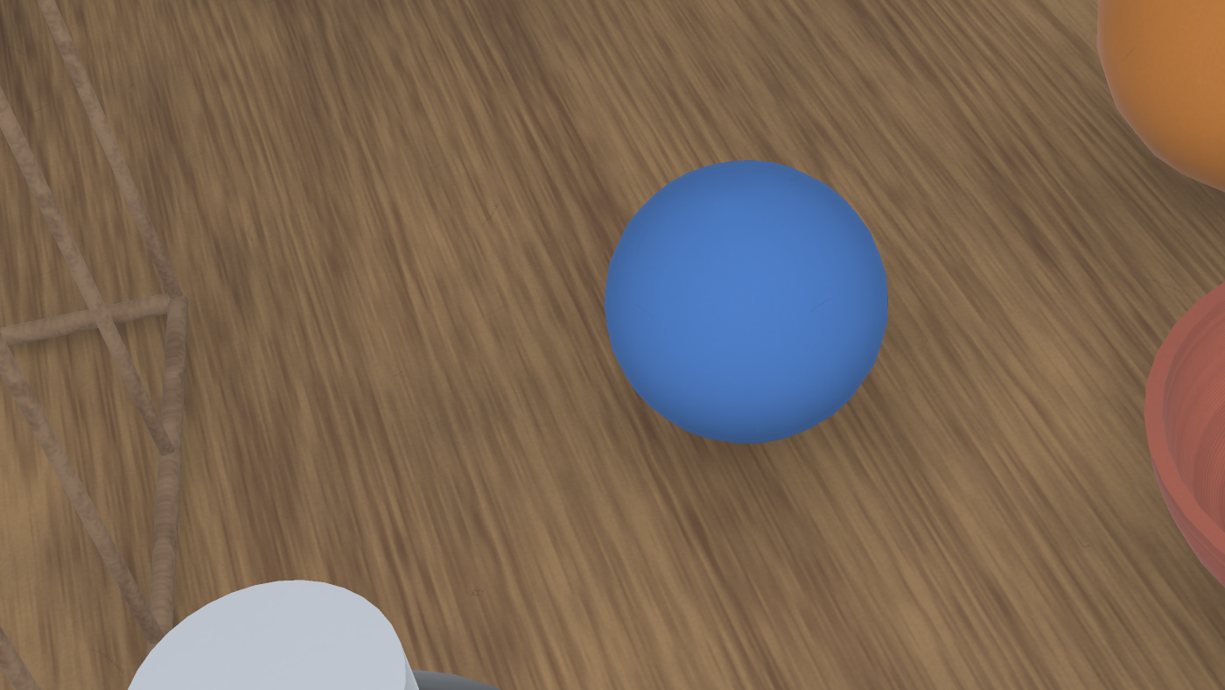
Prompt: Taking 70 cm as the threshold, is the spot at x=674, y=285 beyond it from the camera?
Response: no

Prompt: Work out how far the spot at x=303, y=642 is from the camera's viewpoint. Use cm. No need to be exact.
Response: That's 19 cm.

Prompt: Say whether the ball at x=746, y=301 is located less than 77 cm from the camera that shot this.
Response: yes

